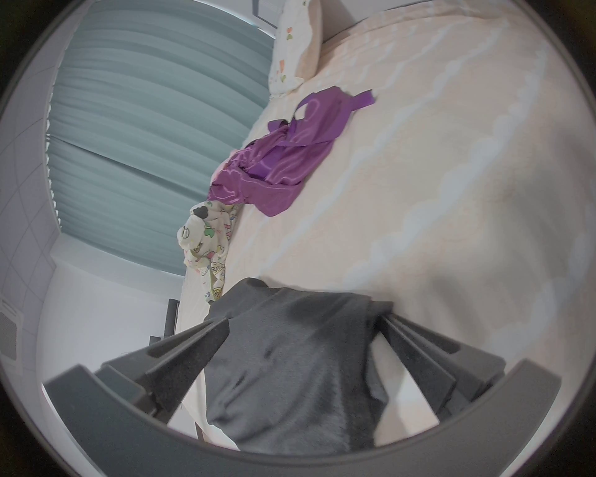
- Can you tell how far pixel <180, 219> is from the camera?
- 167.5 cm
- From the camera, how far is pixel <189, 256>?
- 32.1 cm
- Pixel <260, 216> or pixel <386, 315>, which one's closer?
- Pixel <386, 315>
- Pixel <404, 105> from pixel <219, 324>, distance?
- 22.5 cm
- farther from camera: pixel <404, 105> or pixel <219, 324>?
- Pixel <404, 105>
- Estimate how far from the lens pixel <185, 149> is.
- 115.9 cm
